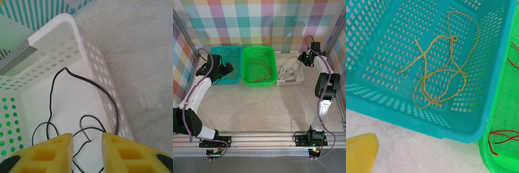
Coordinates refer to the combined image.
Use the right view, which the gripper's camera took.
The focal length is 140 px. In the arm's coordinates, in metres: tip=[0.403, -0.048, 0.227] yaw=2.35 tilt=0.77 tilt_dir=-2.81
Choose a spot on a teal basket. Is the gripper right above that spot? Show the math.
Teal basket: pixel (442, 129)
Spot straight below the gripper: (418, 130)
Gap right in the picture ≈ 0.033 m
Gap up in the picture ≈ -0.001 m
Picture right, in the arm's axes = (cos(yaw), sin(yaw)) = (cos(2.35), sin(2.35)) = (-0.703, 0.711)
Picture up, in the arm's axes = (-sin(yaw), cos(yaw)) = (-0.711, -0.703)
Move = gap right × picture right + gap up × picture up = 0.033 × (-0.703, 0.711) + (-0.001) × (-0.711, -0.703) = (-0.022, 0.024) m
New position = tip + move = (0.403, -0.048) + (-0.022, 0.024) = (0.381, -0.024) m
Distance to move = √((-0.022)² + 0.024²) = 0.033 m
Lined up (within 0.02 m)? 0.033 ≥ 0.02, so no
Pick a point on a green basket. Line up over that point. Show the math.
Green basket: pixel (496, 118)
Spot straight below the gripper: (418, 130)
Gap right in the picture ≈ 0.208 m
Gap up in the picture ≈ 0.013 m
Picture right, in the arm's axes = (cos(yaw), sin(yaw)) = (cos(2.35), sin(2.35)) = (-0.703, 0.711)
Picture up, in the arm's axes = (-sin(yaw), cos(yaw)) = (-0.711, -0.703)
Move = gap right × picture right + gap up × picture up = 0.208 × (-0.703, 0.711) + 0.013 × (-0.711, -0.703) = (-0.155, 0.139) m
New position = tip + move = (0.403, -0.048) + (-0.155, 0.139) = (0.248, 0.091) m
Distance to move = √((-0.155)² + 0.139²) = 0.208 m
Lined up already (within 0.02 m)? 0.208 ≥ 0.02, so no
